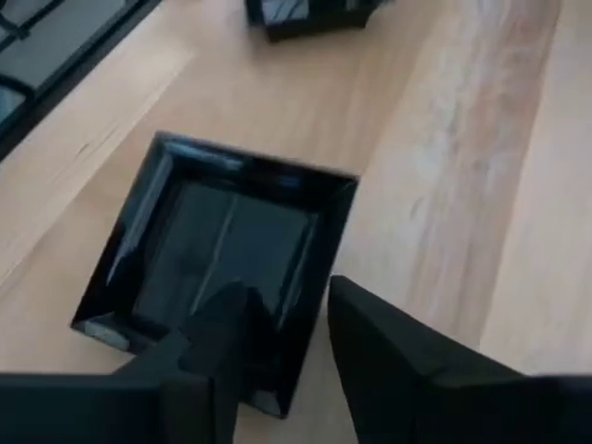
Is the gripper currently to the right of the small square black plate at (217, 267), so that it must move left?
Yes.
